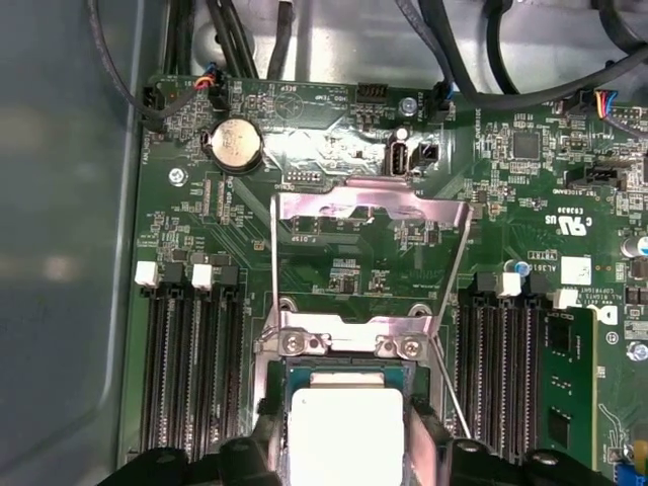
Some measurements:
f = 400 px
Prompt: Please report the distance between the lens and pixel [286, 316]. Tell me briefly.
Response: Somewhere near 161 mm.

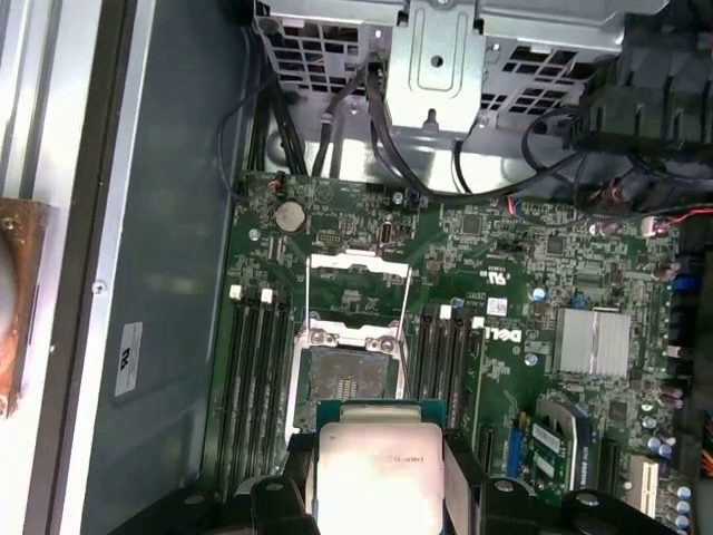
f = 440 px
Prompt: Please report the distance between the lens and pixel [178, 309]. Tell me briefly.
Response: Somewhere near 235 mm.

